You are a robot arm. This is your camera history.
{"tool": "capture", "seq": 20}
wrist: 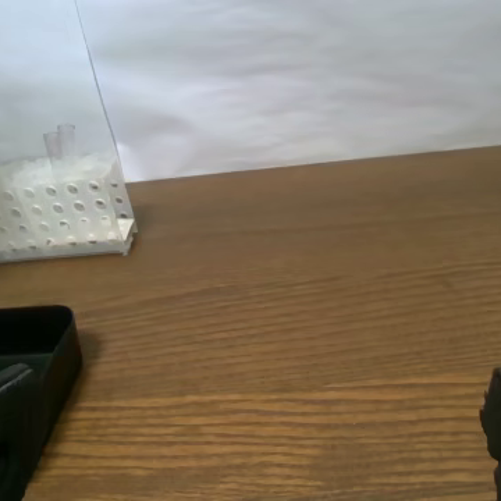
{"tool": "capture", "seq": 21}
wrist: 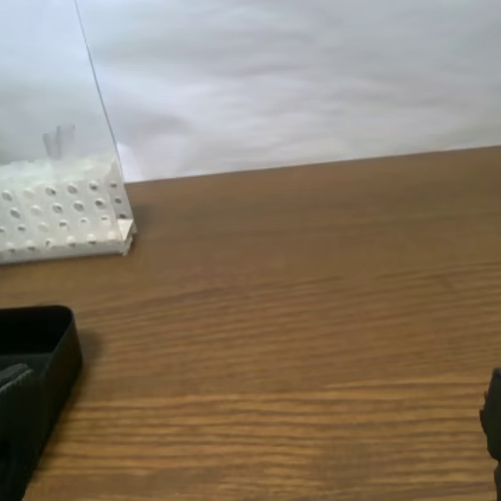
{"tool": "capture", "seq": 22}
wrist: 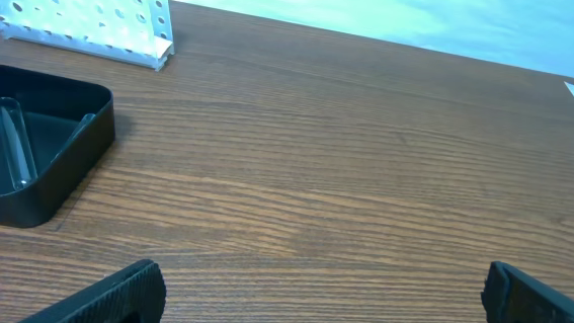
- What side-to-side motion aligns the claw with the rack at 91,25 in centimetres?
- left by 27.6cm
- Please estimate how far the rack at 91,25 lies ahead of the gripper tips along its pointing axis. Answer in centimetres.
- around 34.5cm
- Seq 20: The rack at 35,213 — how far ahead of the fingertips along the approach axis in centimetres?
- around 34.4cm
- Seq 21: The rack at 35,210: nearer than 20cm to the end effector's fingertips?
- nope
